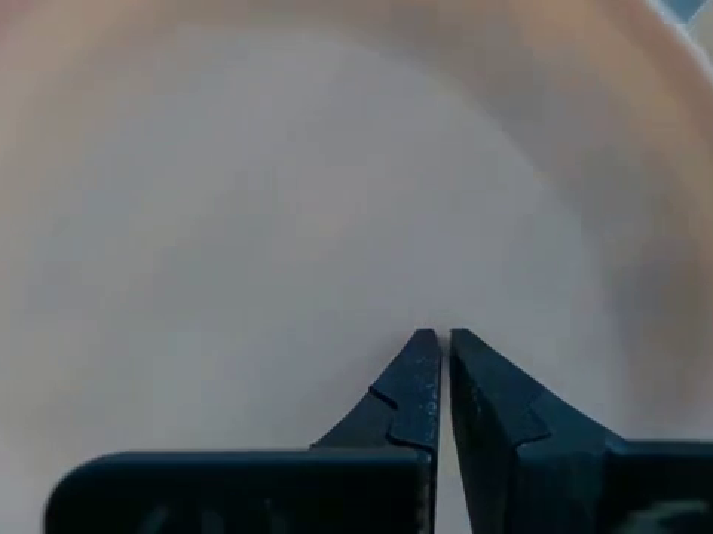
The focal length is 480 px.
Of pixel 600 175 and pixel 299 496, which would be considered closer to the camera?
pixel 299 496

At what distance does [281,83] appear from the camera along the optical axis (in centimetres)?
10.9

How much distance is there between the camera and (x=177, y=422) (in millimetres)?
118

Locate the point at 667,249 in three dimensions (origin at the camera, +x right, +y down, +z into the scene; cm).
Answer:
(7.3, -0.4, 10.6)

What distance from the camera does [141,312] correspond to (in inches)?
4.67

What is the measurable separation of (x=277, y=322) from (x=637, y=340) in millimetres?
87

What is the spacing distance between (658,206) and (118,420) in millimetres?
137

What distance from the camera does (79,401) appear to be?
0.393 ft

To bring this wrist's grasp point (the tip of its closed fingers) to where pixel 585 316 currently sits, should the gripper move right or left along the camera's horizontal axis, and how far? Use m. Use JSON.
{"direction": "right", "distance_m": 0.035}

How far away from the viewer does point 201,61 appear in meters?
0.11

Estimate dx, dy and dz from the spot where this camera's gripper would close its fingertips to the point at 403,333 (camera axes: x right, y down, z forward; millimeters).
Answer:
(-9, -3, 6)

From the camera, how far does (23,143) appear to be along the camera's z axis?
0.11 meters

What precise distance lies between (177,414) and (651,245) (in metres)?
0.12

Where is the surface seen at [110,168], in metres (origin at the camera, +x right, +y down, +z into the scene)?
(-0.056, -0.023, 0.116)

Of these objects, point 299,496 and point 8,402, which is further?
point 8,402

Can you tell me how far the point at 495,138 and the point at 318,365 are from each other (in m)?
0.07

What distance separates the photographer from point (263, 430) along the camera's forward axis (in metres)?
0.12

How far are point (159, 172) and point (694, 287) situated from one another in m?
0.13

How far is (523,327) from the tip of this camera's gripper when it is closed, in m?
0.02

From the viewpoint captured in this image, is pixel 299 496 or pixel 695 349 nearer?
pixel 299 496

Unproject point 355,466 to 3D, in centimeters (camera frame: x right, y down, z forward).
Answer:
(0.0, 1.4, 3.5)

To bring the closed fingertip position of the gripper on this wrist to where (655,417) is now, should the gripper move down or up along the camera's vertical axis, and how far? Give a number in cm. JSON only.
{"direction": "down", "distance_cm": 1.8}

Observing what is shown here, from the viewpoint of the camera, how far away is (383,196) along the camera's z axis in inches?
4.38

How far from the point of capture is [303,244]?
0.373 ft
